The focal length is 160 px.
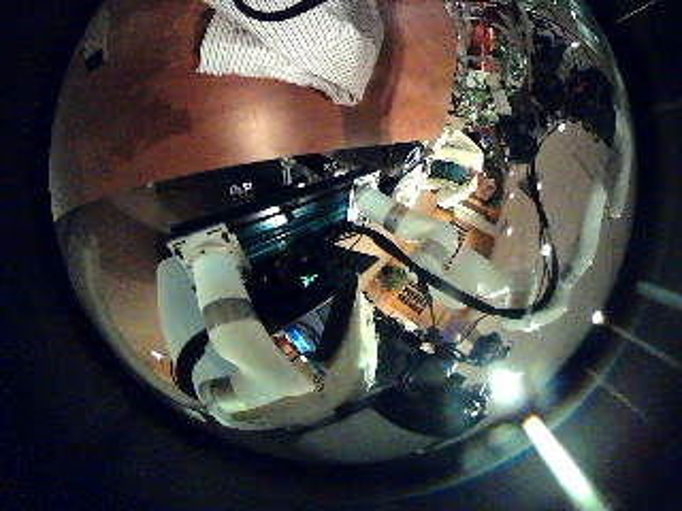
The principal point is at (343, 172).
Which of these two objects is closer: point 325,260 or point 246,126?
point 246,126

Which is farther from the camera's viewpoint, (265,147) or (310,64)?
(265,147)

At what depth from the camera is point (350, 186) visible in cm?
47.9

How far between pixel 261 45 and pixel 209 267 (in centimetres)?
34.5

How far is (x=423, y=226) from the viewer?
377mm

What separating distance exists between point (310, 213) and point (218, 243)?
8.94 inches

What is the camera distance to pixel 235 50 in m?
0.116

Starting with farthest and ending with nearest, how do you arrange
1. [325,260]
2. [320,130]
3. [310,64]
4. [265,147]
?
[325,260] > [320,130] > [265,147] > [310,64]

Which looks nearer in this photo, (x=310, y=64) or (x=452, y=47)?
(x=310, y=64)

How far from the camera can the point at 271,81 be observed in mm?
186

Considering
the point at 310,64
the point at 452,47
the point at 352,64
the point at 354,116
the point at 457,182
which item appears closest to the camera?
the point at 310,64

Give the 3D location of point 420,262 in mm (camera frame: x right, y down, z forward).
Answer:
(175, 205, 312)

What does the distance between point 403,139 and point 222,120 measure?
46.8 cm

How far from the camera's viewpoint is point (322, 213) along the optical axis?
44.0cm

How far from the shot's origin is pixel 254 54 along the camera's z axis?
13.4cm

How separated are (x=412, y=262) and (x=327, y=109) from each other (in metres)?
0.337

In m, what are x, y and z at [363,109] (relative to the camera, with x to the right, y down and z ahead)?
(0.041, -0.130, 0.320)

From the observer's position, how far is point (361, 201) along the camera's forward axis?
0.489 m

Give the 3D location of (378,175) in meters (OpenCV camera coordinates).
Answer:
(0.119, 0.011, 0.545)

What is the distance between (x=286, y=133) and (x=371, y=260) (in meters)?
0.402

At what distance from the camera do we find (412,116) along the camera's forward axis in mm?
467

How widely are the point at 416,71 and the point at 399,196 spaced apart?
725mm

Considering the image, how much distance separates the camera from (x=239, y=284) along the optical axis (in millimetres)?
215
